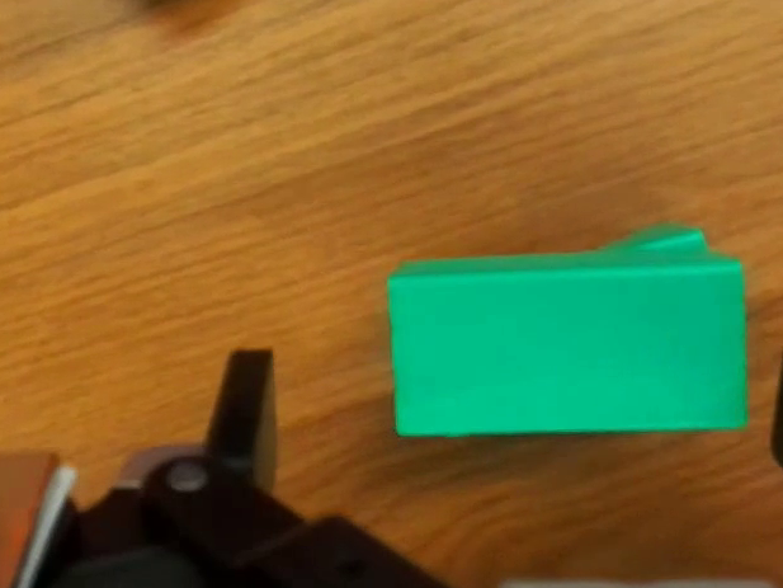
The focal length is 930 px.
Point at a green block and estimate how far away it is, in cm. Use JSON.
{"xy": [585, 342], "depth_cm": 16.2}
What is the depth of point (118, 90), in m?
0.229
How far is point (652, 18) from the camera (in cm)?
21.1
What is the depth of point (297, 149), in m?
0.225
